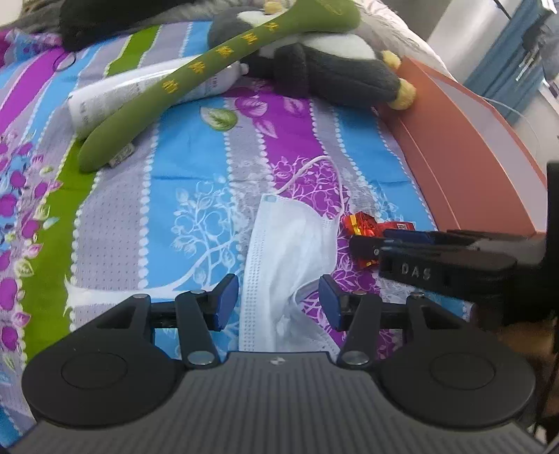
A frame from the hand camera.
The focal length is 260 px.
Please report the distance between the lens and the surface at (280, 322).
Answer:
Roughly 180 mm.
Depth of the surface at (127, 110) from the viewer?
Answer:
Roughly 210 mm.
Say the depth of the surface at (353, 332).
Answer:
Roughly 72 mm.
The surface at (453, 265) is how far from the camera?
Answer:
Roughly 112 mm.
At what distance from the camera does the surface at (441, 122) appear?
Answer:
Roughly 279 mm.
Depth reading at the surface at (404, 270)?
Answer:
Roughly 142 mm.
